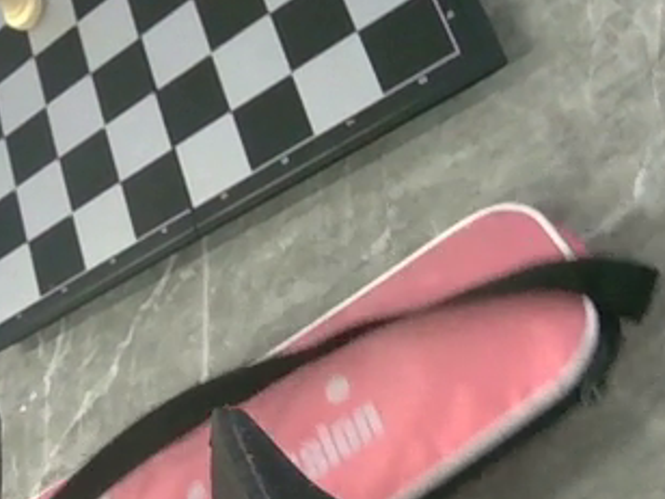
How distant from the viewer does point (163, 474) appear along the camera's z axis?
43.9 cm

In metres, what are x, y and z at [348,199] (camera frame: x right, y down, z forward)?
(0.005, -0.023, 0.448)

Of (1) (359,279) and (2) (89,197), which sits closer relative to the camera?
(1) (359,279)

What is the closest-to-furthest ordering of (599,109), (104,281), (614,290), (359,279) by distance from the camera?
(614,290) → (599,109) → (359,279) → (104,281)

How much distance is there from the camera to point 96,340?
0.499 m

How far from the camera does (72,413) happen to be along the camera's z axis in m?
0.497

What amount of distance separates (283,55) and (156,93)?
0.075m

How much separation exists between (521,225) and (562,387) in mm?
65

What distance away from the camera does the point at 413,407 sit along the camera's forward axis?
379 millimetres

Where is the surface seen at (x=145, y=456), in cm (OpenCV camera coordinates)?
(-9.2, 10.2, 45.0)

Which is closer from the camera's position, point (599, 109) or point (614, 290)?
point (614, 290)

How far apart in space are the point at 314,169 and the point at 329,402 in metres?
0.109

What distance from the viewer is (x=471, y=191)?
1.385 feet

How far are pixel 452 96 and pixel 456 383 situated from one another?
0.404ft

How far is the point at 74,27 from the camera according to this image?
1.726 feet

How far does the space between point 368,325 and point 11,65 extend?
28.7cm

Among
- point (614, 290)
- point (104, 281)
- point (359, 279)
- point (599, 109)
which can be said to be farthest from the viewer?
point (104, 281)

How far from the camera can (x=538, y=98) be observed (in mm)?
418

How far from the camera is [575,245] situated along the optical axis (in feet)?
1.284

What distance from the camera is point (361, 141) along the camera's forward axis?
43.0 cm

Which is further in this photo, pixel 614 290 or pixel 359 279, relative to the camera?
pixel 359 279

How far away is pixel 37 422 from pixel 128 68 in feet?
0.669

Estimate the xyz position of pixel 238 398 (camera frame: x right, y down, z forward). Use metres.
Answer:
(-0.045, 0.070, 0.436)
